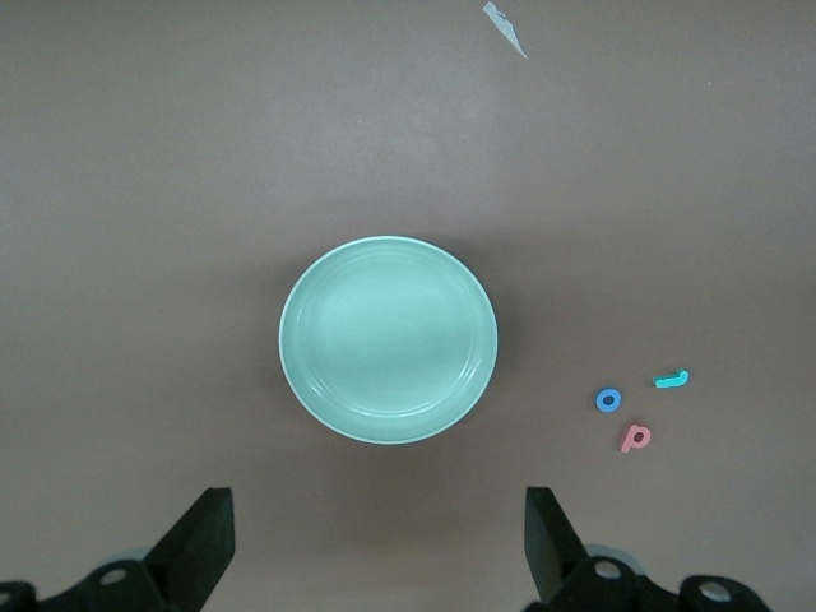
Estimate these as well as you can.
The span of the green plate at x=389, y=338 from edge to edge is 20 centimetres.
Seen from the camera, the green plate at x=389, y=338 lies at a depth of 47 centimetres.
